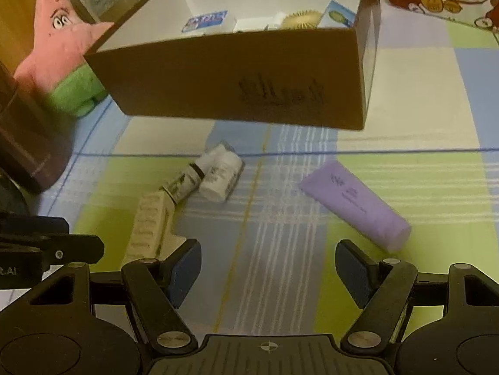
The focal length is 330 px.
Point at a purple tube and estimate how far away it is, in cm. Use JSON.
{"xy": [356, 209], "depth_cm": 24.6}
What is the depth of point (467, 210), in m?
0.24
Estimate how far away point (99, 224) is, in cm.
33.4
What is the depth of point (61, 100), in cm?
42.6
